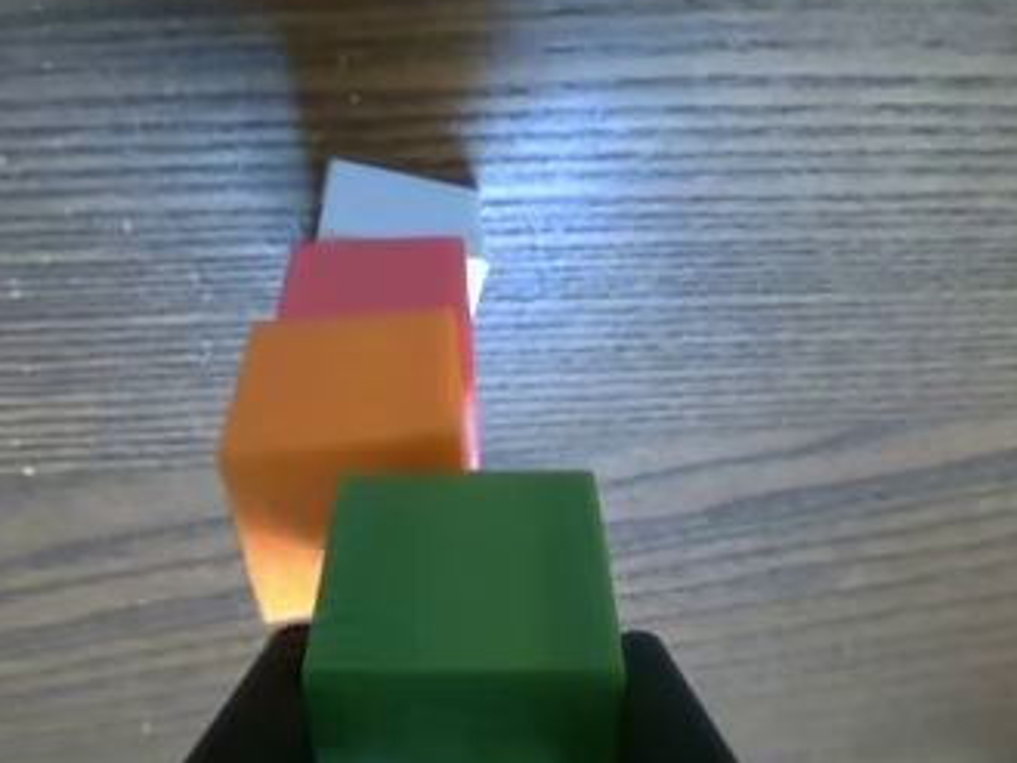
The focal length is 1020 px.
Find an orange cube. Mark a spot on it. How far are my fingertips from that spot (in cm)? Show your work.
Where the fingertips would meet: at (484, 686), depth ≈ 9.9 cm
Orange cube: at (350, 381), depth ≈ 11.5 cm
Forward = object depth - fingertip depth = 11.5 - 9.9 = 1.6 cm
Right of the fingertips ≈ -1.5 cm
Down from the fingertips ≈ -3.0 cm
Distance = sqrt(forward^2 + right^2 + down^2) = sqrt(1.6^2 + (-1.5)^2 + (-3.0)^2) = 3.7 cm
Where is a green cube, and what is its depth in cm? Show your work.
Position in the image: (468, 640)
Opposite edges: (304, 669), (619, 663)
Span in pixels = sqrt((619 - 304)^2 + (669 - 663)^2) = 315 px
True span ≈ 2.5 cm
Distance = focal length * true span / span in pixels = 1020 * 2.5 / 315 = 8.1 cm
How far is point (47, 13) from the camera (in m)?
0.153
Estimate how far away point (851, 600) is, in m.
0.235
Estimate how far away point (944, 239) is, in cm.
18.3
